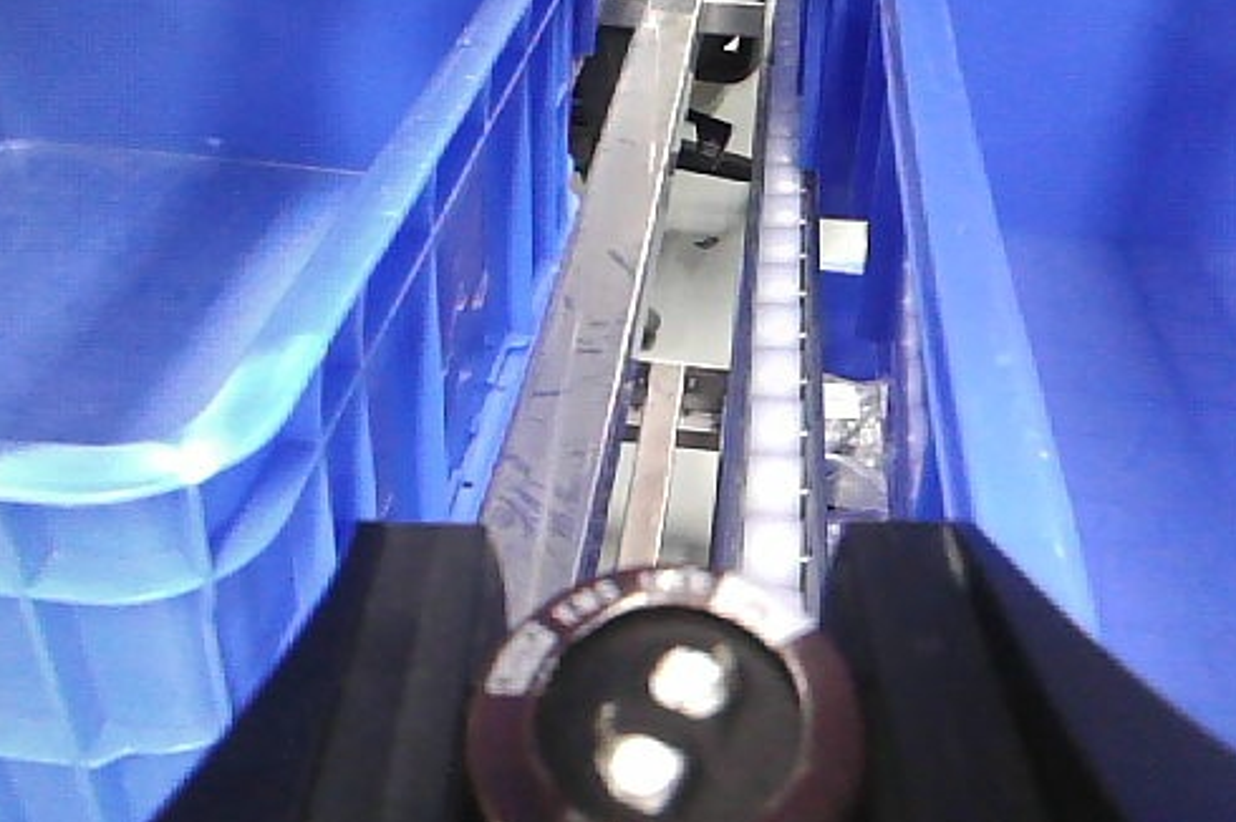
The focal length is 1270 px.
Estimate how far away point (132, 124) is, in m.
0.641
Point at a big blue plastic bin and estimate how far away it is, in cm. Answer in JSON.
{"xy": [213, 114], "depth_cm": 63.4}
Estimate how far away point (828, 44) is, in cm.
61.3
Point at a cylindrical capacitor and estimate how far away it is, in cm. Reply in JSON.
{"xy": [667, 745], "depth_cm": 8.5}
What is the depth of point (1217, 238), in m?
0.597
